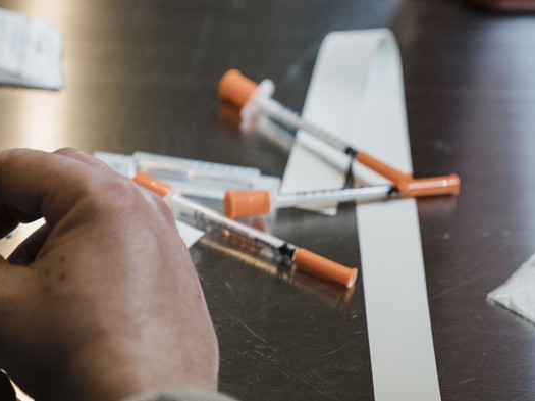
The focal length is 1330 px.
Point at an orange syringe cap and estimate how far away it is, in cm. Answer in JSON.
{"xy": [430, 186], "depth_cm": 68.7}
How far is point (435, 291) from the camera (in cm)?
62.8
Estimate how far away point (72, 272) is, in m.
0.495
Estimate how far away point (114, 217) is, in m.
0.504
